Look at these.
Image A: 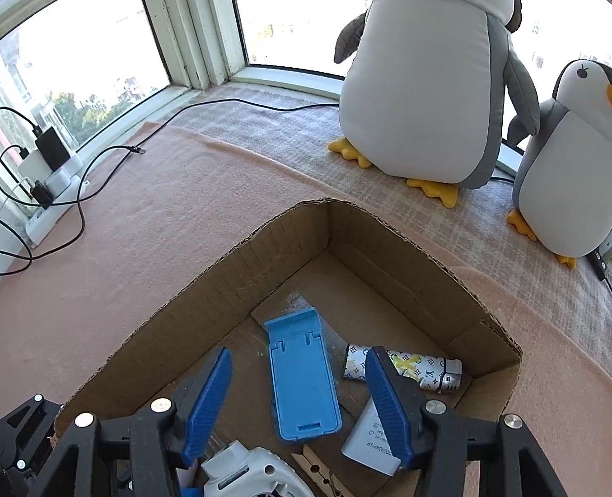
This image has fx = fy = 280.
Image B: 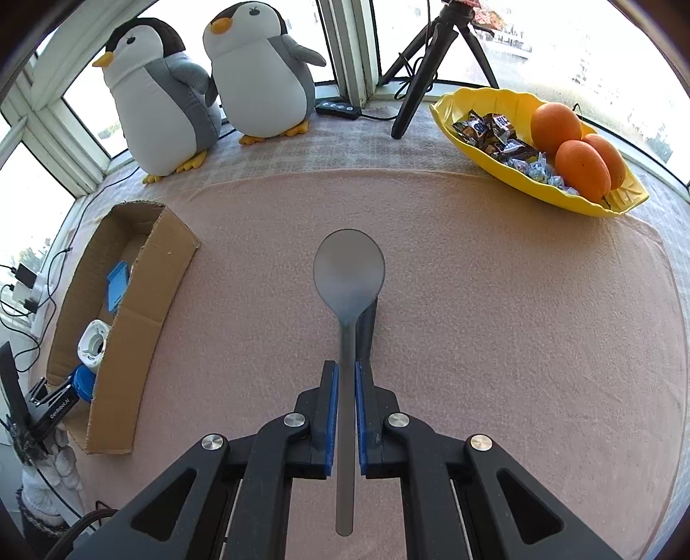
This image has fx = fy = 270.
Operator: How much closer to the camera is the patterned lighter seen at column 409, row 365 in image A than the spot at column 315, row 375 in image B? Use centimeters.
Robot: 3.0 centimetres
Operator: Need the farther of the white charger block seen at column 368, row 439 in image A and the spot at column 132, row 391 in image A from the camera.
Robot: The spot at column 132, row 391 in image A
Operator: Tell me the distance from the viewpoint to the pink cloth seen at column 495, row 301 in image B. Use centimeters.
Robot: 18.4 centimetres
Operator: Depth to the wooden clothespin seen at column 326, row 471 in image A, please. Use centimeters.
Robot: 12.9 centimetres
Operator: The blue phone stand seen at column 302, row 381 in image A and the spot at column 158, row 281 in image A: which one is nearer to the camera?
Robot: The blue phone stand seen at column 302, row 381 in image A
